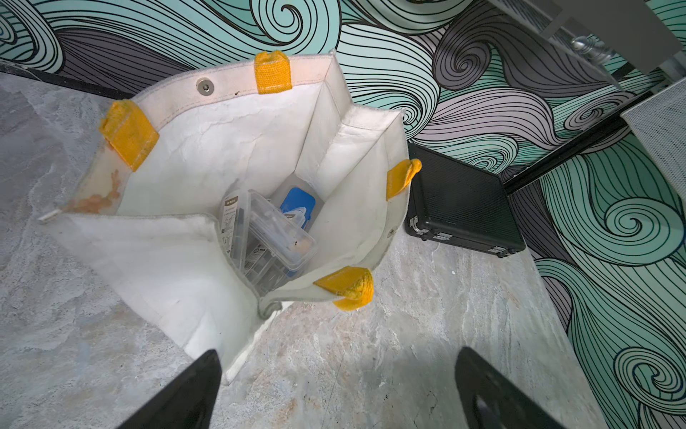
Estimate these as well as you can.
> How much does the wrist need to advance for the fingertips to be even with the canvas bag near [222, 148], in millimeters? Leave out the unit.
215
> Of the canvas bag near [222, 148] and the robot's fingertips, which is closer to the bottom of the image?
the robot's fingertips
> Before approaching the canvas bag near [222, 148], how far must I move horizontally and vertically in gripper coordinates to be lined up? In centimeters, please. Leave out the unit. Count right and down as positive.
(-13.1, -3.2)
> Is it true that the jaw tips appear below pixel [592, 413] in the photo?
no
